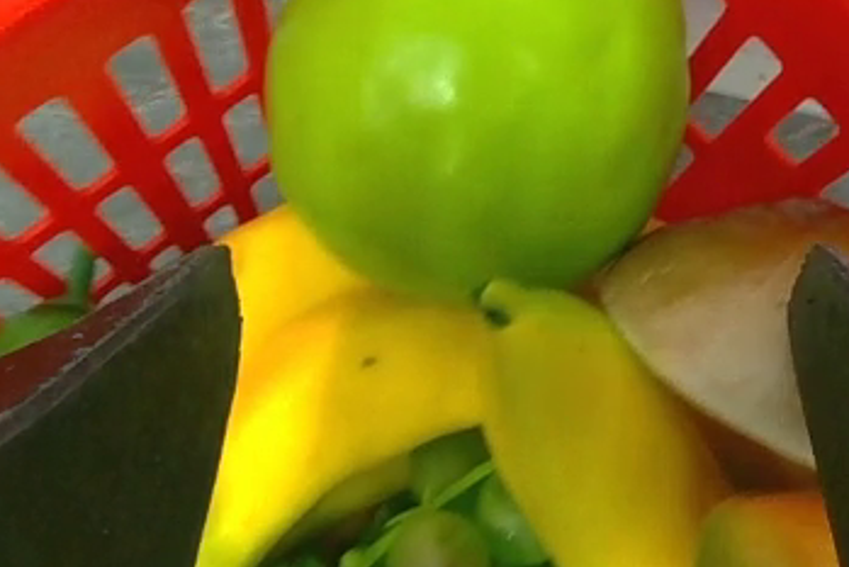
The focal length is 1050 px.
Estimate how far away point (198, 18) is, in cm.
20.9
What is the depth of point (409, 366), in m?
0.189
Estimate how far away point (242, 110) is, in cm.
22.8
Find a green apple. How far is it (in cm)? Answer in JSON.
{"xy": [475, 64], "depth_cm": 16.3}
